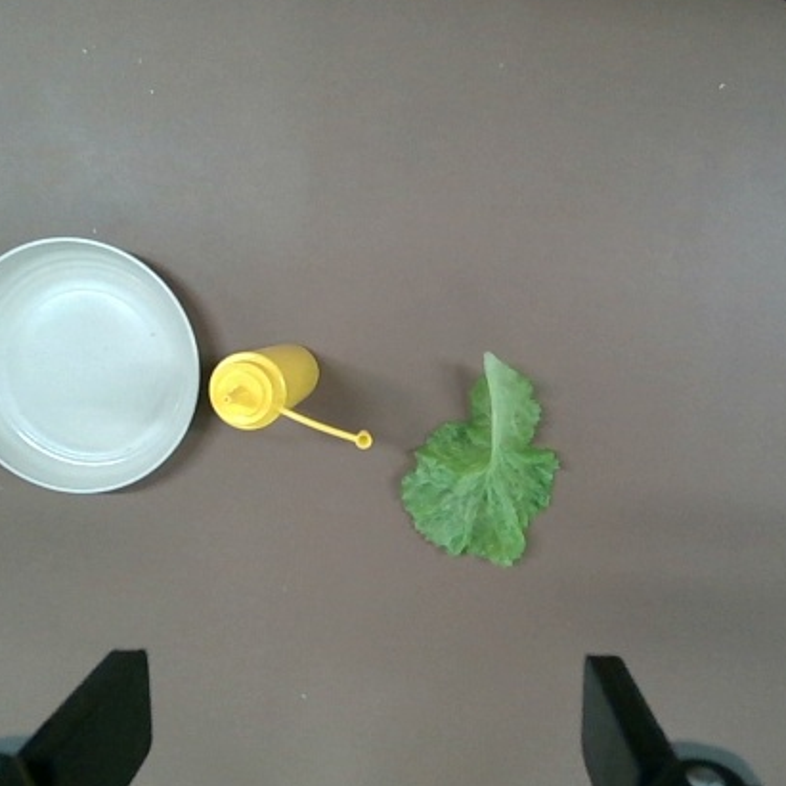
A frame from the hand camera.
open gripper how much for the green lettuce leaf (metres)? Leave out the unit. -> 0.109
Order the yellow squeeze bottle and the beige plate by distance to the camera: which is closest? -> yellow squeeze bottle
Using depth, how far is the yellow squeeze bottle located at (x=261, y=387) from the green lettuce leaf located at (x=479, y=467) (metres)? Leave out the unit. -> 0.204
What distance is the green lettuce leaf from the camera at (metres)? Leave out the unit. -> 0.577
